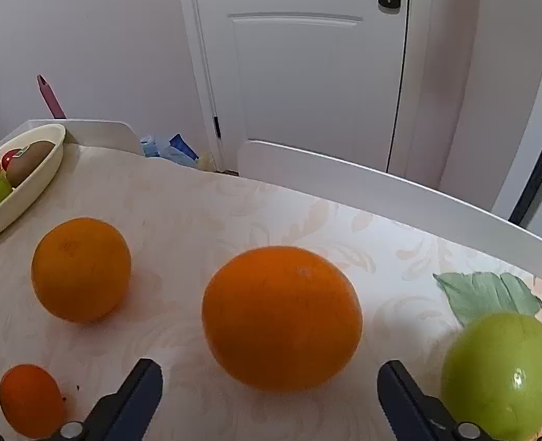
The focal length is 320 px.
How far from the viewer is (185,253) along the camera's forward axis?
17.7 centimetres

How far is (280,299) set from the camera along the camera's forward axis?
3.90 inches

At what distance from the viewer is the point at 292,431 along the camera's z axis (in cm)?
10.4

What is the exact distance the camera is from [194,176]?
0.23 m

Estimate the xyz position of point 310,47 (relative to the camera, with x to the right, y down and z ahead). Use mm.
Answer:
(127, -573, 925)

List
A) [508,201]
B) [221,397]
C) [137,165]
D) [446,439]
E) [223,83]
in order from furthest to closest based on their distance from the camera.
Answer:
1. [223,83]
2. [137,165]
3. [508,201]
4. [221,397]
5. [446,439]

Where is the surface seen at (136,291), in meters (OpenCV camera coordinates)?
(-0.074, 0.037, 0.160)

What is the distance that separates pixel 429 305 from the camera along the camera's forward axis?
141 mm

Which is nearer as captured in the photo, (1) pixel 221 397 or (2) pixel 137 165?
(1) pixel 221 397

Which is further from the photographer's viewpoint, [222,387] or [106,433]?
[222,387]

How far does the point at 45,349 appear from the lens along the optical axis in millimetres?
134

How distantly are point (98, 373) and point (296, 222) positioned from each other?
0.14 meters

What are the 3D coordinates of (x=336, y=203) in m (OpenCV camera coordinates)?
(0.039, -0.011, 0.188)

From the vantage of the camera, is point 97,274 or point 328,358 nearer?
point 328,358

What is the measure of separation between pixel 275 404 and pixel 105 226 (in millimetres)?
118

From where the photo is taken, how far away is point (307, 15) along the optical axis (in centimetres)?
85.2

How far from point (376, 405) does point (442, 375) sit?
3.0cm

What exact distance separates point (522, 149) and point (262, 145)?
179mm

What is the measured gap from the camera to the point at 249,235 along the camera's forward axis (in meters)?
0.18

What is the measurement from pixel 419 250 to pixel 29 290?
9.72 inches

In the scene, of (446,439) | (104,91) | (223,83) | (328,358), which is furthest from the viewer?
(223,83)

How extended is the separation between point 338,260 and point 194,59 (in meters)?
1.23

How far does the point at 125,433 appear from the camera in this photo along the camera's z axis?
6.7cm
